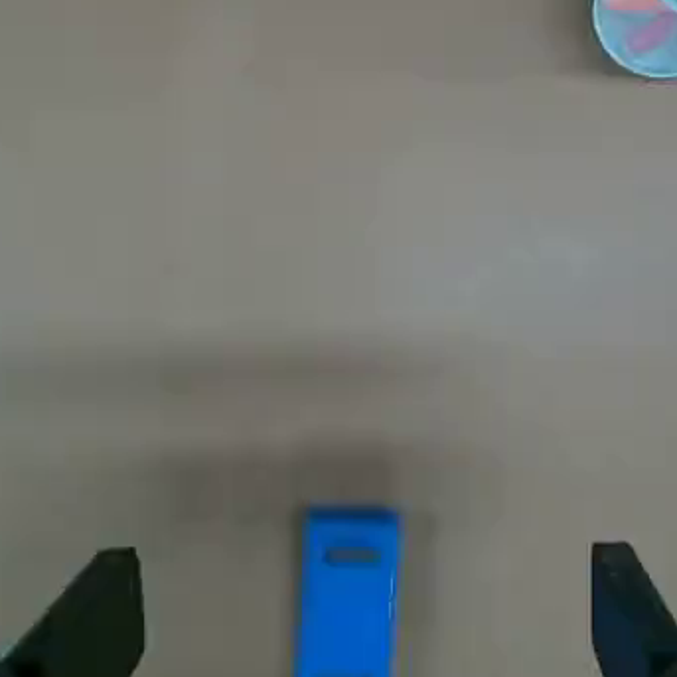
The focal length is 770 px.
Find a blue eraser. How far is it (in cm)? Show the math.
Location: (348, 543)
Endpoints: (301, 610), (395, 615)
Size in the image = sqrt((395 - 301)**2 + (615 - 610)**2) = 94 px
Actual size ~ 5.2 cm
Depth = focal length * actual size / size in the image = 770 * 5.2 / 94 = 42.6 cm
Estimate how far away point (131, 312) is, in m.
0.461
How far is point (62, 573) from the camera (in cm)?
45.5
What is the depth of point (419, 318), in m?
0.461
